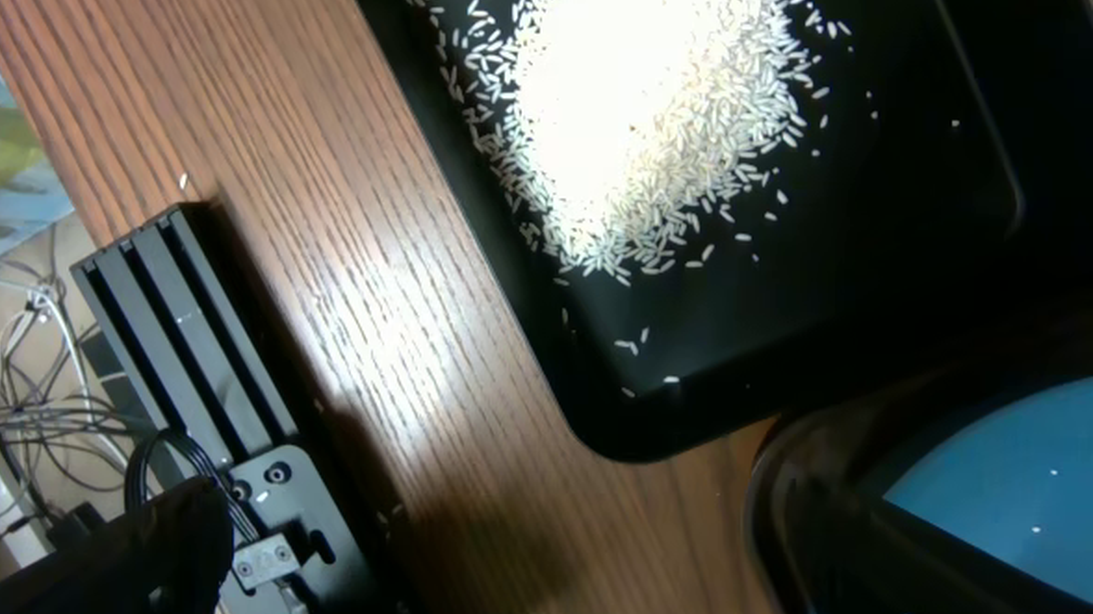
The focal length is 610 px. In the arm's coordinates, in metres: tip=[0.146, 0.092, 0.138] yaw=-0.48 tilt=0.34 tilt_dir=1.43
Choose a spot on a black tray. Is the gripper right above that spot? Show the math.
Black tray: pixel (785, 331)
Spot straight below the gripper: (540, 343)
Offset right in the picture ≈ 0.091 m
Offset up in the picture ≈ 0.002 m
Picture right, in the arm's axes = (cos(yaw), sin(yaw)) = (cos(-0.48), sin(-0.48)) = (0.887, -0.462)
Picture up, in the arm's axes = (-sin(yaw), cos(yaw)) = (0.462, 0.887)
Move = offset right × picture right + offset up × picture up = 0.091 × (0.887, -0.462) + 0.002 × (0.462, 0.887) = (0.082, -0.040) m
Target = tip + move = (0.146, 0.092) + (0.082, -0.040) = (0.228, 0.052) m
Length of the move = √(0.082² + (-0.040)²) = 0.091 m
Lined up (within 0.02 m)? 0.091 ≥ 0.02, so no
